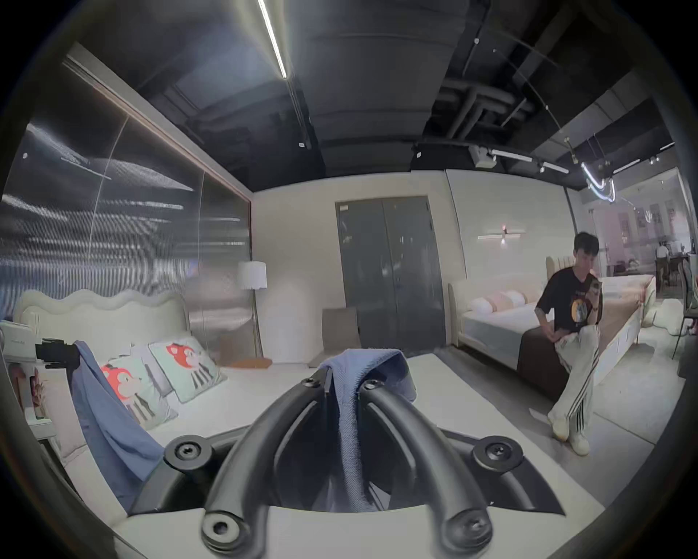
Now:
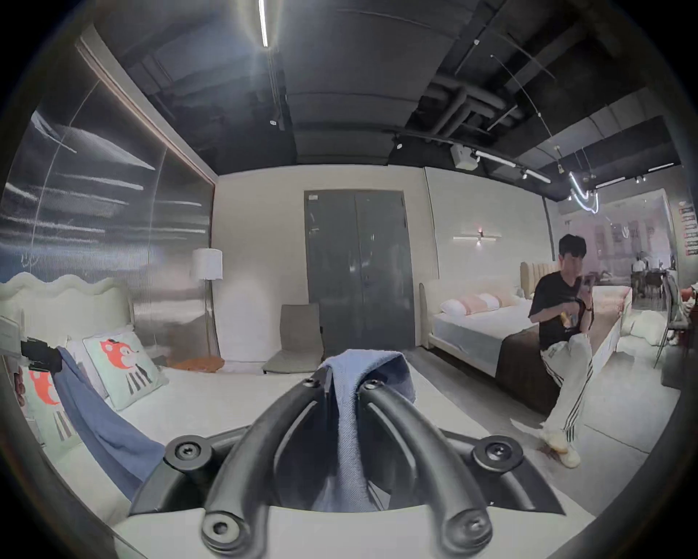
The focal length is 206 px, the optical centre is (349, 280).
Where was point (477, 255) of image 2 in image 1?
[502, 253]
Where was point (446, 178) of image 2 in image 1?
[467, 179]
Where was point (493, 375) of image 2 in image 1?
[515, 368]
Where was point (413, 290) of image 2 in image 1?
[442, 290]
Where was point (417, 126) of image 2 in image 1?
[433, 131]
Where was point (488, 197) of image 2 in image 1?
[510, 194]
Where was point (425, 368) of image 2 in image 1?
[454, 365]
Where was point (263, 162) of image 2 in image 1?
[294, 178]
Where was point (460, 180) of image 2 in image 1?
[480, 179]
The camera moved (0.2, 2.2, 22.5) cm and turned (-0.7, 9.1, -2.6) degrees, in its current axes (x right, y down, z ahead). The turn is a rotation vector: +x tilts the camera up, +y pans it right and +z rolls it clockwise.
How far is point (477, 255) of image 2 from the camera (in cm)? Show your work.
Match in image 1: (502, 253)
Lens distortion: too large to triangulate
Depth by eye ≈ 296.4 cm
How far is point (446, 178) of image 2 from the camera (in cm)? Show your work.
Match in image 1: (467, 179)
Lens distortion: too large to triangulate
Depth by eye ≈ 292.8 cm
